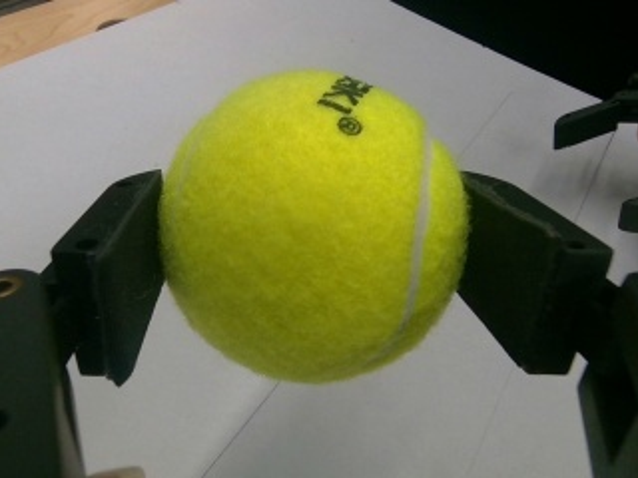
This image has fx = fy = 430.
the spot at (196, 263) camera range ... 2.7 inches
foreground pick, the spot at (361, 136) vs the spot at (437, 36) ... the spot at (361, 136)
the spot at (345, 162) camera range ... 2.5 inches
the spot at (70, 309) vs the spot at (615, 236) farther ... the spot at (615, 236)
camera range to the spot at (531, 94) ... 17.0 inches
